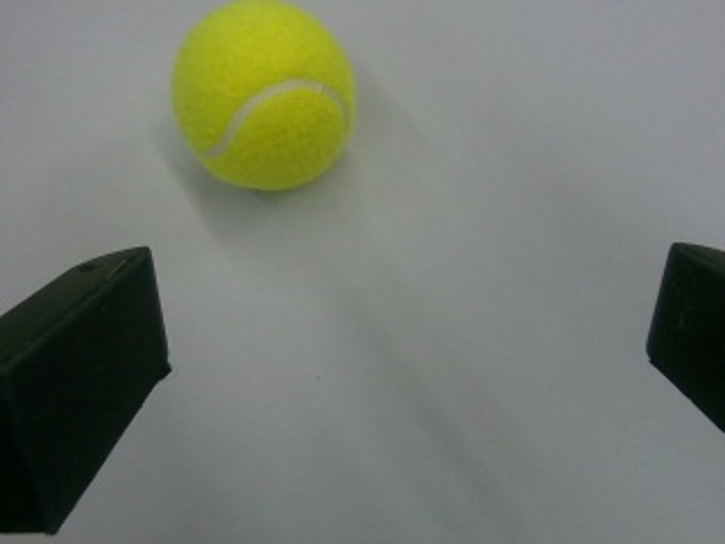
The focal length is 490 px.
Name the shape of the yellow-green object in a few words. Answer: Round, like a sphere.
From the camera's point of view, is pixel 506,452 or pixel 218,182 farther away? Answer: pixel 218,182
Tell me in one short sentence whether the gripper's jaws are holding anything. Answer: No, the gripper's jaws are not holding anything.
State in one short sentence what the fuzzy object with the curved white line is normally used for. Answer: It is normally used for playing tennis.
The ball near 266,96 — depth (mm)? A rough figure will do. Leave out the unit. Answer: 156
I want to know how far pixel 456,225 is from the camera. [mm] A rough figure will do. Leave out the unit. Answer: 209
